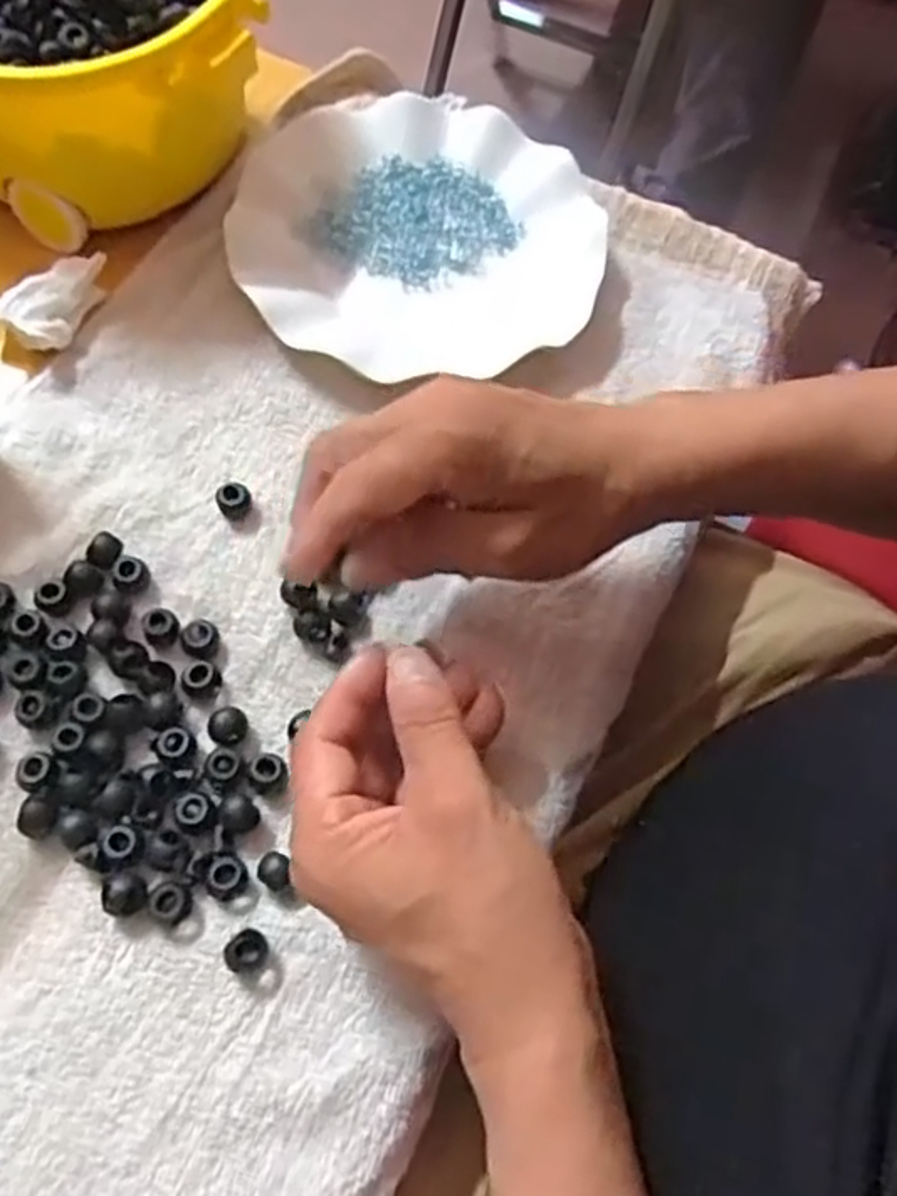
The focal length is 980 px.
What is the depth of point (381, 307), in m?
0.490
